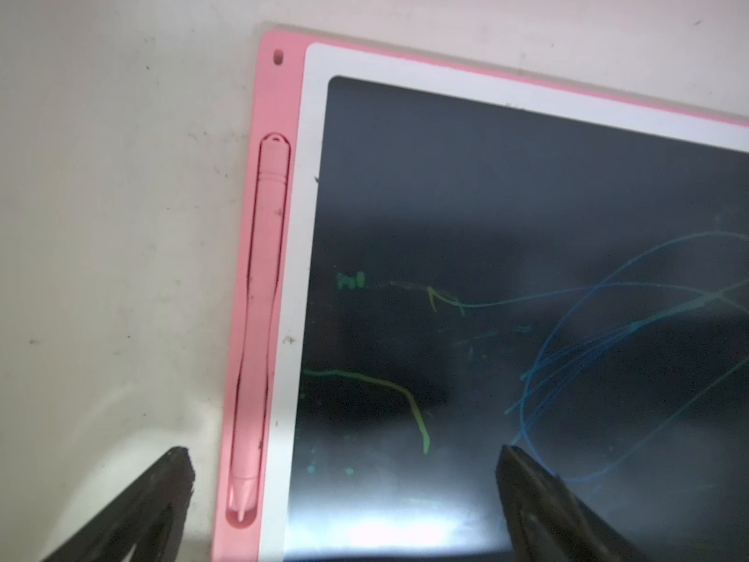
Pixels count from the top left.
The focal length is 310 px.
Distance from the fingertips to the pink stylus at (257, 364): 1.5 in.
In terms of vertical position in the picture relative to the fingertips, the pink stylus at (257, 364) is further up.
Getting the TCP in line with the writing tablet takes 2.6 in to the right and 1.6 in up.
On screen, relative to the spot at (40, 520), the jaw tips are higher.
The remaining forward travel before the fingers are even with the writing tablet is 1.4 in.
